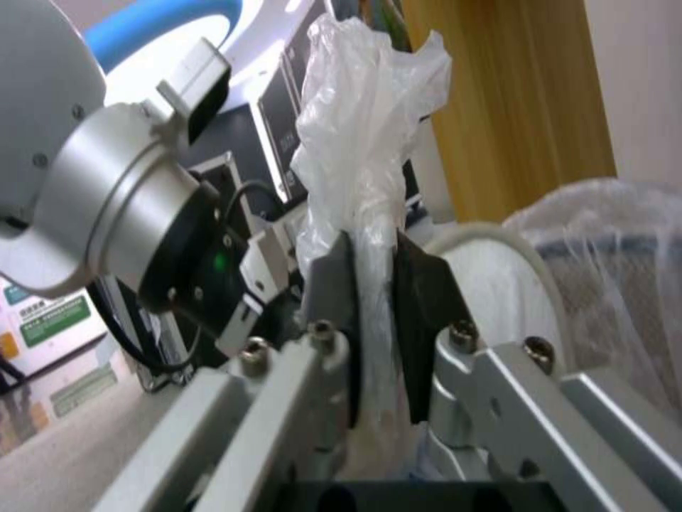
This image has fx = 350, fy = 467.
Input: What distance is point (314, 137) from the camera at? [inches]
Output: About 5.0 in
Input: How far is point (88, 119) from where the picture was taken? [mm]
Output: About 161 mm
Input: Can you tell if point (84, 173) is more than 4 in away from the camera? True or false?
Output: True
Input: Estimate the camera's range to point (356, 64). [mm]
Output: About 130 mm
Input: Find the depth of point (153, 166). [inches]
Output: About 6.9 in
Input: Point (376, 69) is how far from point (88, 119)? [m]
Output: About 0.136 m
